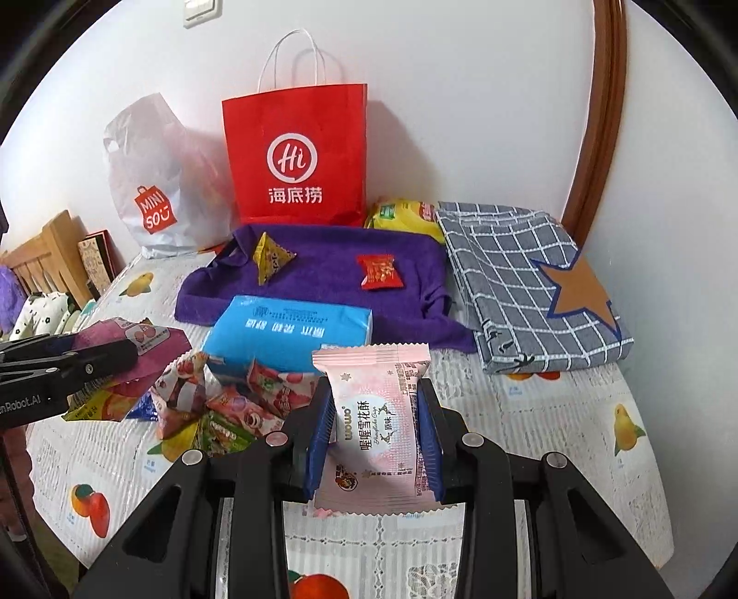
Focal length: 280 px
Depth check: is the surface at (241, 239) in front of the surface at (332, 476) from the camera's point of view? no
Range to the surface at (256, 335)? 24.2 centimeters
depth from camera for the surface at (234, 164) 38.2 centimeters
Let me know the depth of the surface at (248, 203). 43.6 centimeters
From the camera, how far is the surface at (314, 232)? 45.2 centimeters
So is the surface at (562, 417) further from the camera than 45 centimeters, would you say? no
